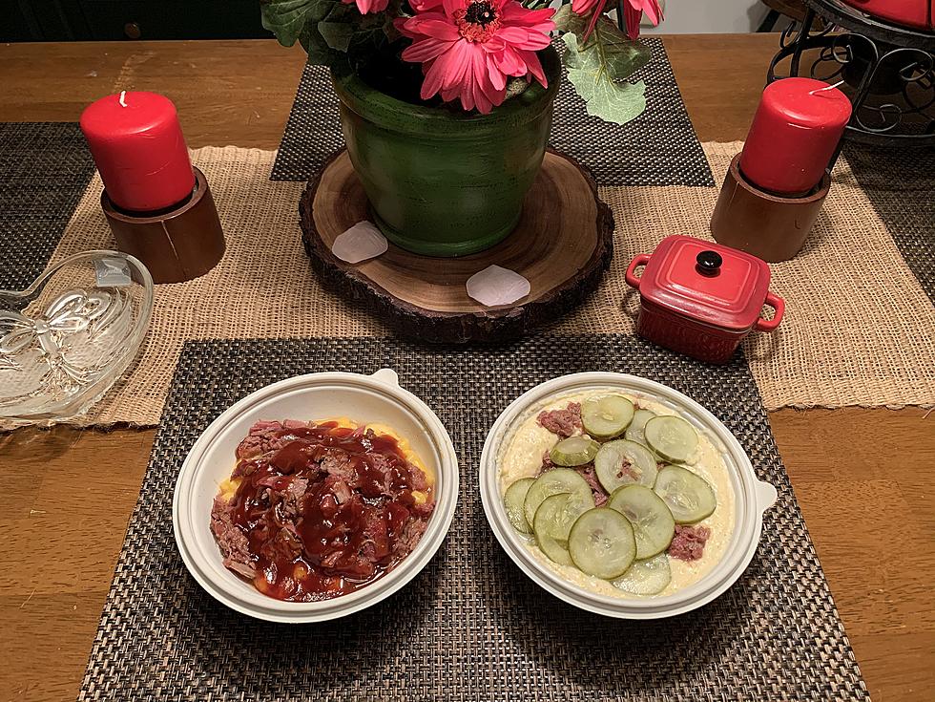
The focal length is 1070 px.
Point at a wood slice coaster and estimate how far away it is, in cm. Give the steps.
Location: (440, 287)
Edges: (311, 259), (612, 256)
Size in the image = √((612 - 311)² + (259 - 256)²) = 301 px
Physical size ≈ 24.1 cm
Depth = focal length × physical size / size in the image = 1070 × 24.1 / 301 = 85.7 cm
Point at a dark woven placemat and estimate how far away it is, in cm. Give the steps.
Location: (572, 134)
Edges: (286, 130), (695, 138)
Size in the image = √((695 - 286)² + (138 - 130)²) = 409 px
Physical size ≈ 40.4 cm
Depth = focal length × physical size / size in the image = 1070 × 40.4 / 409 = 105.7 cm
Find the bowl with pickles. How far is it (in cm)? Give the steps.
Location: (620, 496)
Edges: (488, 441), (755, 547)
Size in the image = √((755 - 488)² + (547 - 441)²) = 287 px
Physical size ≈ 18.5 cm
Depth = focal length × physical size / size in the image = 1070 × 18.5 / 287 = 69.0 cm
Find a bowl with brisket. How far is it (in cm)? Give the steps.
Location: (316, 497)
Edges: (182, 554), (449, 439)
Size in the image = √((449 - 182)² + (554 - 439)²) = 291 px
Physical size ≈ 18.4 cm
Depth = focal length × physical size / size in the image = 1070 × 18.4 / 291 = 67.7 cm
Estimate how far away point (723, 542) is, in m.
0.676
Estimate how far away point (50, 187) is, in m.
0.995
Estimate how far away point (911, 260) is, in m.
0.936
